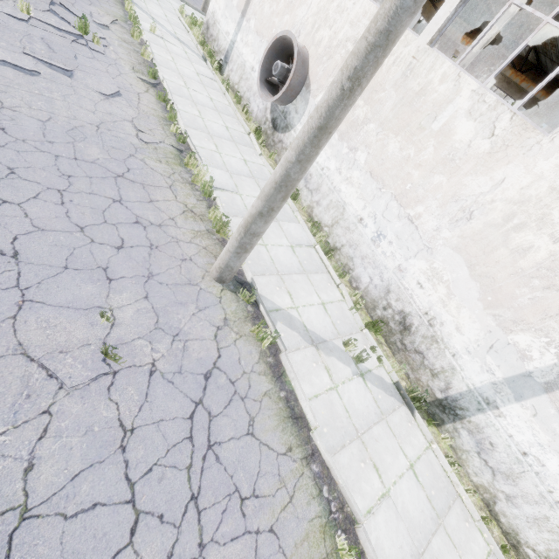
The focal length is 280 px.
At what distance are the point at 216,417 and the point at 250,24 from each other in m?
15.4

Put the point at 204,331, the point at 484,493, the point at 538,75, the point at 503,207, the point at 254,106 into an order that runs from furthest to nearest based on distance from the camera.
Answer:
the point at 538,75
the point at 254,106
the point at 484,493
the point at 503,207
the point at 204,331

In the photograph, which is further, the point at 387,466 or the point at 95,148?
the point at 95,148

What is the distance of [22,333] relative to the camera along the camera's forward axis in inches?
145

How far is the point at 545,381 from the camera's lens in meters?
5.52

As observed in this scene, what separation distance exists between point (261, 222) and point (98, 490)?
4.19 metres

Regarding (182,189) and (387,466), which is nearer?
(387,466)

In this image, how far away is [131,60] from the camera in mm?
9805

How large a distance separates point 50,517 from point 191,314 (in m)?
3.02

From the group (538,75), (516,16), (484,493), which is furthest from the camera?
(538,75)

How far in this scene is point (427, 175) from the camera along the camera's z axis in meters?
7.00

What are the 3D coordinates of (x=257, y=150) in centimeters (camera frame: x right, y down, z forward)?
(-87, -501, 1087)

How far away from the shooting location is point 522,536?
5.88 metres

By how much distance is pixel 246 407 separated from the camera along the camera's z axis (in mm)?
4727

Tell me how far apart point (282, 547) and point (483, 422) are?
522cm

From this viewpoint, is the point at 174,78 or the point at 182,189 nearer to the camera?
the point at 182,189

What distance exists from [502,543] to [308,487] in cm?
510

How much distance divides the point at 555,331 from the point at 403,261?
3283 mm

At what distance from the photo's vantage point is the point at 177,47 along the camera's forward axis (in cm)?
1302

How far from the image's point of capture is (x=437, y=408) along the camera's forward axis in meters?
7.05

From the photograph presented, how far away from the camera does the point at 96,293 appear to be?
4.50 m

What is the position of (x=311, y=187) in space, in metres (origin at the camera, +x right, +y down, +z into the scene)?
(1.13, -3.26, 9.90)

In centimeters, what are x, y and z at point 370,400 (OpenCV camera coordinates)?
(208, 276, 637)
